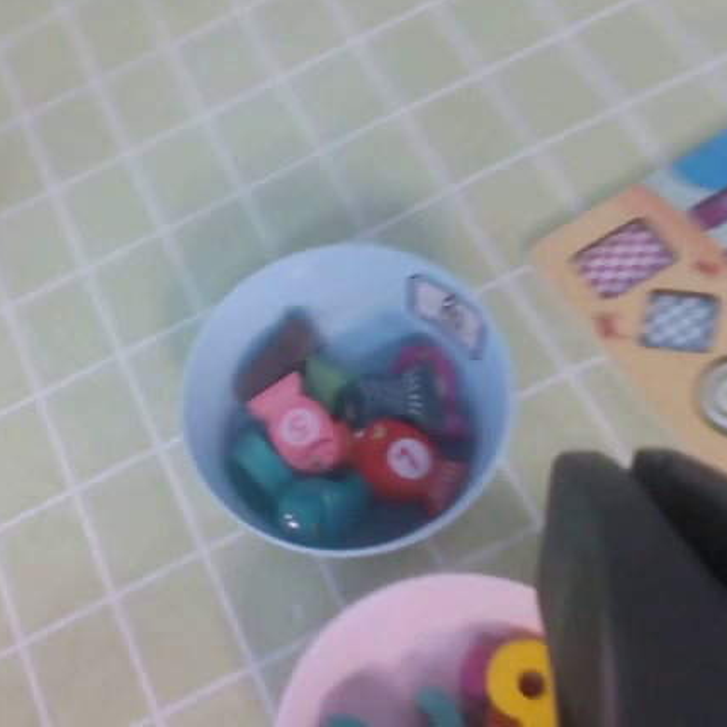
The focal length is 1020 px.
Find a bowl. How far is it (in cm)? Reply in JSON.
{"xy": [357, 289], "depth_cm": 39.5}
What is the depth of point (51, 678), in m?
0.386
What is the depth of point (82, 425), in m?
0.430
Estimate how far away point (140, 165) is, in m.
0.484
